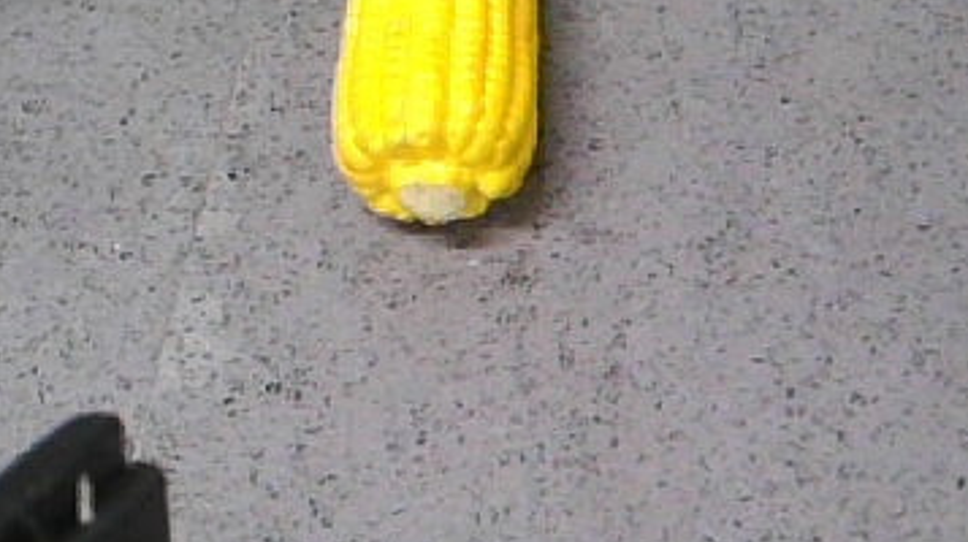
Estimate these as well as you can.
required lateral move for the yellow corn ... Left
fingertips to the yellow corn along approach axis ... 0.218 m
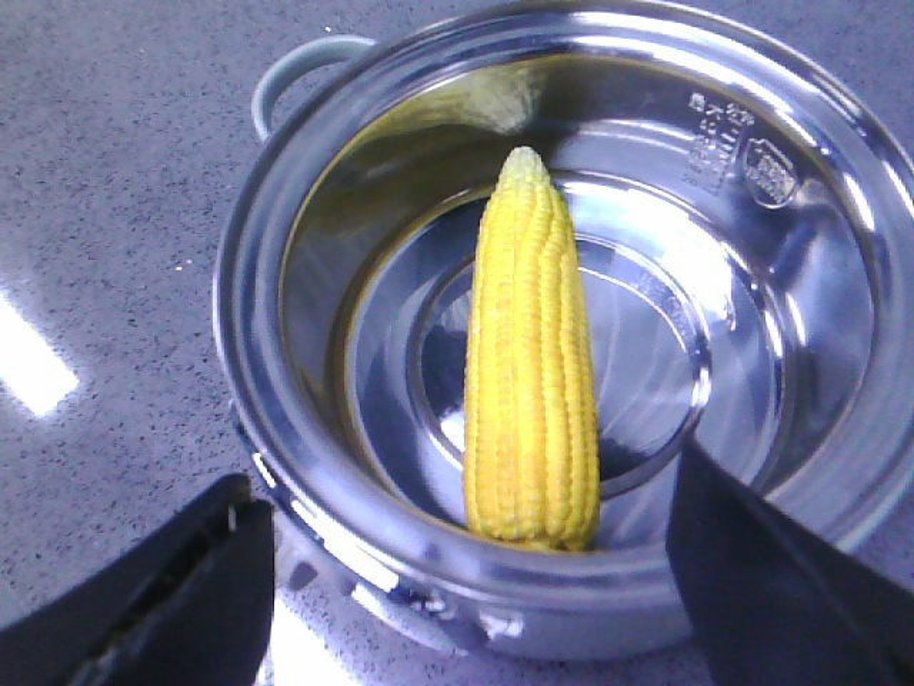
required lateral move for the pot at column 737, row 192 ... Right
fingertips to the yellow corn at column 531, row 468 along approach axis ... 0.090 m
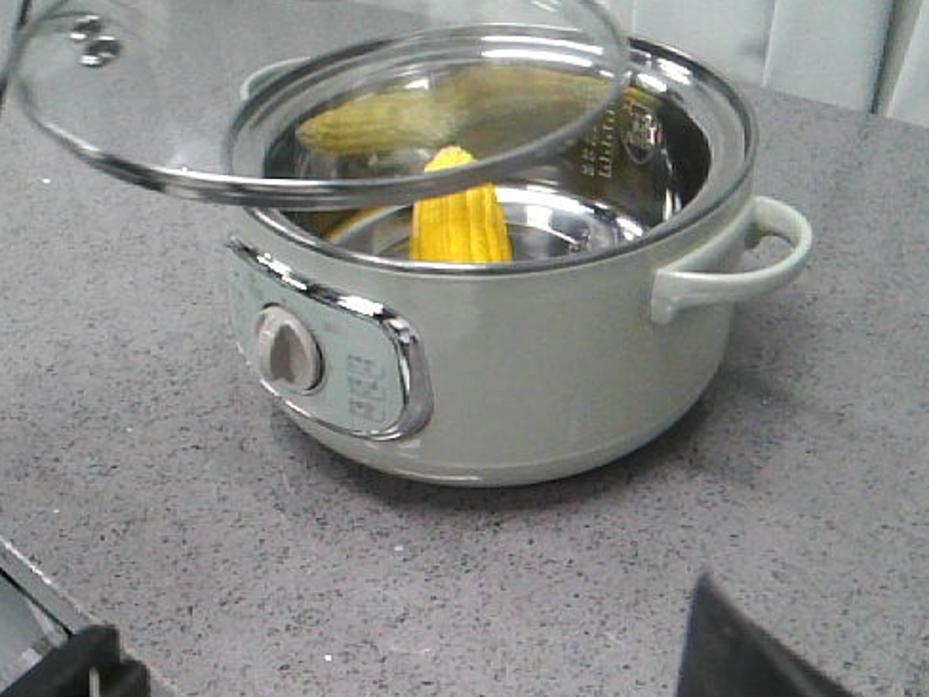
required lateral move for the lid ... Left
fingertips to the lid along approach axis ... 0.392 m
